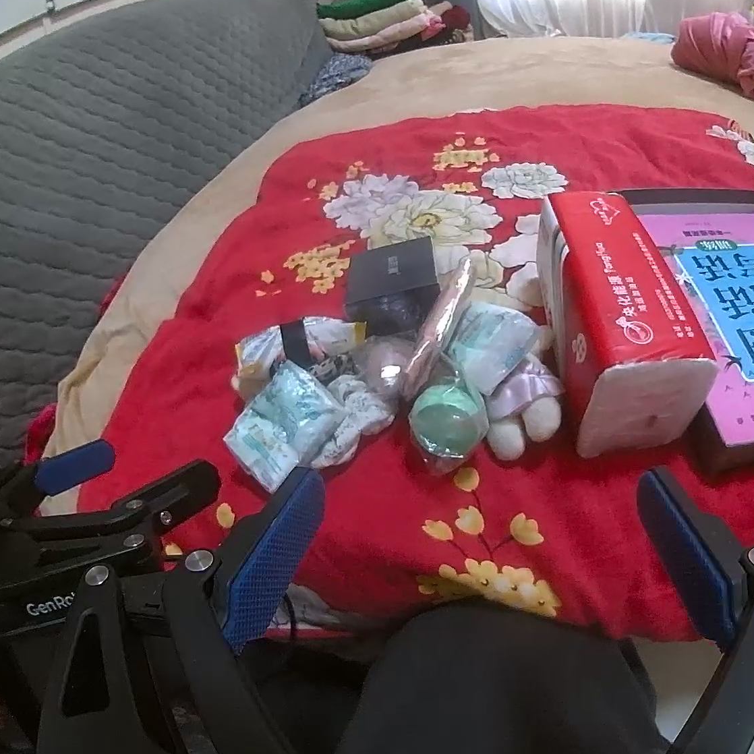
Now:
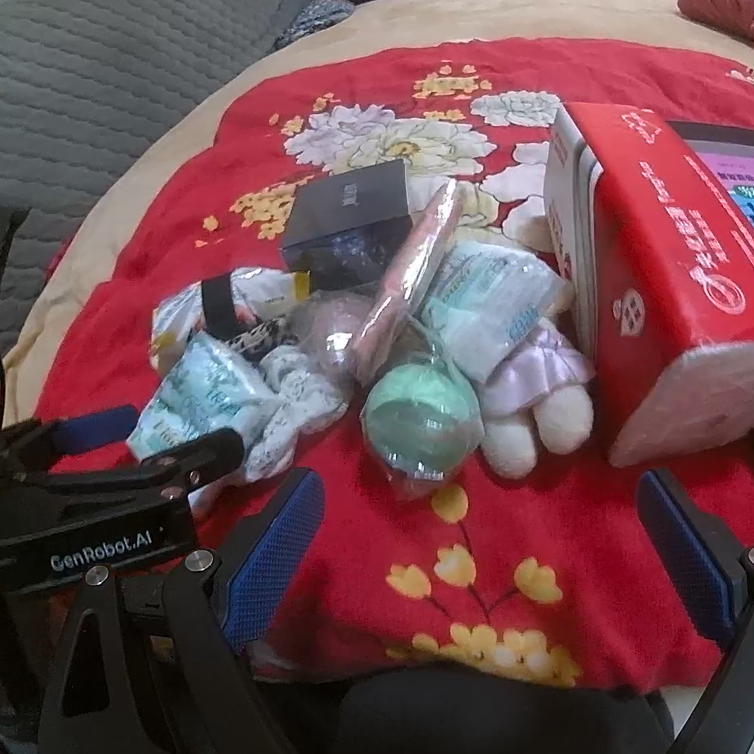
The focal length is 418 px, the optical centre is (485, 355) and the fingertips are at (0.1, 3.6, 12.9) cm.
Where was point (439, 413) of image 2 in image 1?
[460, 411]
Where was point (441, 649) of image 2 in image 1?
[458, 577]
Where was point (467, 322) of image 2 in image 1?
[478, 357]
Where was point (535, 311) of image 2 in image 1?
[522, 349]
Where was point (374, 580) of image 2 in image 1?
[413, 530]
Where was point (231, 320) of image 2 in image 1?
[305, 354]
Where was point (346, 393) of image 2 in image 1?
[393, 408]
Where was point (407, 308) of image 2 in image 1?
[439, 348]
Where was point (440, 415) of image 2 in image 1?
[461, 412]
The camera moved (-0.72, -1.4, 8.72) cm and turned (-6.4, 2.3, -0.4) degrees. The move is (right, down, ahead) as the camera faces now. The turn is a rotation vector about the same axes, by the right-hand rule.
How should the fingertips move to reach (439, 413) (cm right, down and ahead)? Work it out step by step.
Match in image 1: (460, 411)
Lens distortion: small
With the camera's turn undone = (460, 411) rotated by (6.4, -2.3, 0.4) degrees = (443, 364)
Disparity in y = 364 − 413 = -49 px
Pixels from centre = 364 − 355 = 9 px
Depth = (focal length × move down − pixels from centre × move ahead) / disparity = (418 × (-1.4) − 9 × 8.72) / (-49) = (-585.2 − 78.48) / (-49) = -663.68 / (-49) = 13.5 cm
Right of the camera = (x − centre x) × depth / focal length = (439 − 485) × 13.5 / 418 = -1.5 cm
Down from the camera = (y − centre y) × depth / focal length = (413 − 355) × 13.5 / 418 = 1.9 cm
Offset = (right, down, depth) − fingertips = (-1.5, 1.9, 13.5) − (0.1, 3.6, 12.9) = (-1.6, -1.7, 0.6) cm
Between the fingers? maybe
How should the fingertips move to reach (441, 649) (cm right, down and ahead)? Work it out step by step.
Match in image 1: (458, 577)
Lens distortion: too large to triangulate
Depth ≈ 12.8 cm
Right of the camera ≈ -1.7 cm
Down from the camera ≈ 11.1 cm
Offset = (right, down, depth) − fingertips = (-1.7, 11.1, 12.8) − (0.1, 3.6, 12.9) = (-1.8, 7.5, -0.1) cm
Between the fingers? no
